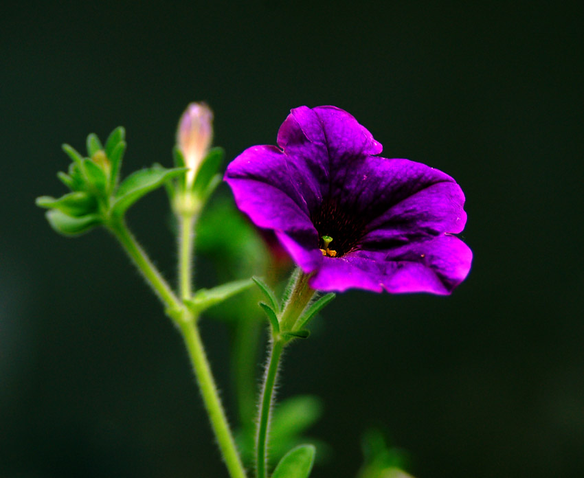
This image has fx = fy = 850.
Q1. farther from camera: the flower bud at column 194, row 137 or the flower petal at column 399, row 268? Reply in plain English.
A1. Between the flower bud at column 194, row 137 and the flower petal at column 399, row 268, the greater distance from the camera belongs to the flower bud.

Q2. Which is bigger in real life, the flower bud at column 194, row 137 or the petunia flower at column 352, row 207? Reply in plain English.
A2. Of the flower bud at column 194, row 137 and the petunia flower at column 352, row 207, the bigger one in real life is the petunia flower.

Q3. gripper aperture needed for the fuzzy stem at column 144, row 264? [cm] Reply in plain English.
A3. Side to side, the width of the fuzzy stem at column 144, row 264 is about 0.4 centimetres.

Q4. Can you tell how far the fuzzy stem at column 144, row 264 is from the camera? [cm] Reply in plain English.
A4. Relative to the camera, the fuzzy stem at column 144, row 264 sits at a depth of 21.1 centimetres.

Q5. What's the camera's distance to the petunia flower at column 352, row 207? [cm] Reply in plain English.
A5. Relative to the camera, the petunia flower at column 352, row 207 sits at a depth of 19.7 centimetres.

